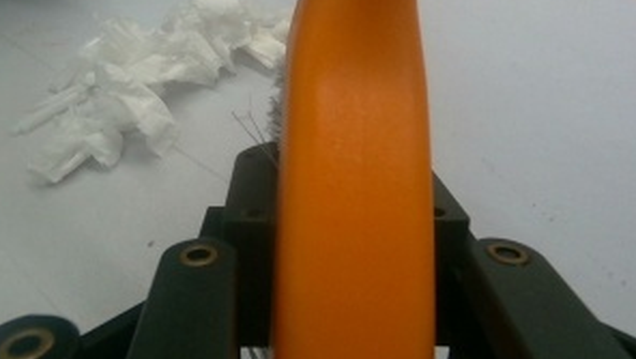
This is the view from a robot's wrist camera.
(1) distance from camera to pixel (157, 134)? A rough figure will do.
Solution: 9 in
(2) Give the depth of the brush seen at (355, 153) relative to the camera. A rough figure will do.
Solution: 3 in
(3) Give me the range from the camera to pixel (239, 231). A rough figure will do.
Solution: 3 in
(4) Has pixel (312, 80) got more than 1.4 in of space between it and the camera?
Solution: yes
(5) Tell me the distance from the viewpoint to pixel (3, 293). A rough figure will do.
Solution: 7 in
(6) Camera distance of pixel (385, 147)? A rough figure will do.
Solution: 3 in
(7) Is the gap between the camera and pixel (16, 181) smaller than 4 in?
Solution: no
